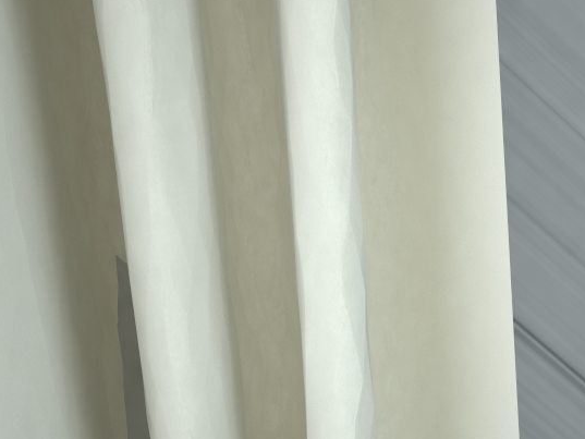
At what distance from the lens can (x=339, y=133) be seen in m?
0.55

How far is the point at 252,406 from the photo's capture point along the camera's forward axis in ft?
2.12

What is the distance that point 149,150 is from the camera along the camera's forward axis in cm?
54

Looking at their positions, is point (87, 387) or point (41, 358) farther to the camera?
point (87, 387)

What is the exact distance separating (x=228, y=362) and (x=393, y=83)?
0.71ft

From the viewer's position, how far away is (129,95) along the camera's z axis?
540mm

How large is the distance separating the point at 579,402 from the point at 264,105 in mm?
348

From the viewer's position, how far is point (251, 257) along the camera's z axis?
0.65 m

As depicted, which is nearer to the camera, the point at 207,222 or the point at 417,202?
the point at 207,222

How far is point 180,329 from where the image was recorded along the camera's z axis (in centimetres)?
54

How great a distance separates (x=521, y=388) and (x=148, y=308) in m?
0.33

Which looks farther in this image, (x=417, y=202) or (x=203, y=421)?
(x=417, y=202)

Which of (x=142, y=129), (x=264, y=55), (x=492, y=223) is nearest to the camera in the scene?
(x=142, y=129)

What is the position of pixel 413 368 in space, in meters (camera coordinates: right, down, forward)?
(0.08, 0.10, 0.65)

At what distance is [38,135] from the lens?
584mm

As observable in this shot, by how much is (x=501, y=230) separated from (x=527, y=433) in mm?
234

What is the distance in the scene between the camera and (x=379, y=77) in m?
0.66

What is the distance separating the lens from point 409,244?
651 mm

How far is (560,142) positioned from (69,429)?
0.43 metres

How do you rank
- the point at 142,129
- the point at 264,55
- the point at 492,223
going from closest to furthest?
the point at 142,129 → the point at 492,223 → the point at 264,55

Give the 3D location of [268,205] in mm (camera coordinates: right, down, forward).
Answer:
(-16, -10, 653)

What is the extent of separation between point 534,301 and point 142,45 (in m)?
0.38

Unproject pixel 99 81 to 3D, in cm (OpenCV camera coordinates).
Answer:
(-13, -10, 68)
